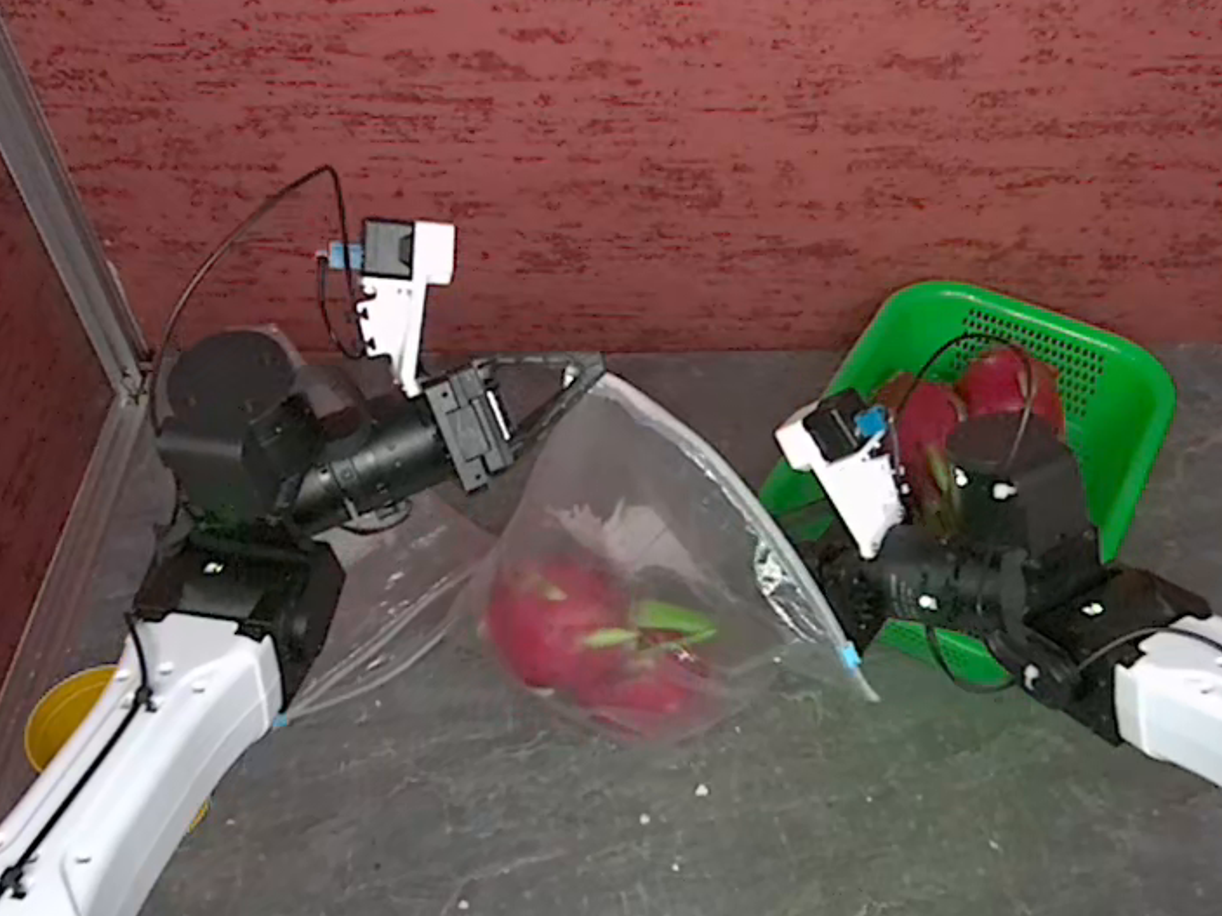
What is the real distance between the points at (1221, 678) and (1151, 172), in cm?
65.0
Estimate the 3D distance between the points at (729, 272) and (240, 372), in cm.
66.2
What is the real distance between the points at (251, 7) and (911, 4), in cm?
51.2
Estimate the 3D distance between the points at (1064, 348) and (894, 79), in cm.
30.2
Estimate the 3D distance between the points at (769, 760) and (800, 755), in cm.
2.6
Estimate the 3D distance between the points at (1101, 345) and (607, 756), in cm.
57.8
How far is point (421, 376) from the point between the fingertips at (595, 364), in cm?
10.3
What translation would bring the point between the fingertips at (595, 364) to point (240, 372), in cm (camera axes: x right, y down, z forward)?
-15.6, 1.5, -12.1
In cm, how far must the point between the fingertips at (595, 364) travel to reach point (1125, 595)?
30.6
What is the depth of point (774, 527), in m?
0.72
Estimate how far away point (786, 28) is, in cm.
98.1
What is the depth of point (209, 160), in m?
1.09
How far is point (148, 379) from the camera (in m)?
1.25
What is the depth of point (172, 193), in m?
1.12
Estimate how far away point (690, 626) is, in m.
0.82
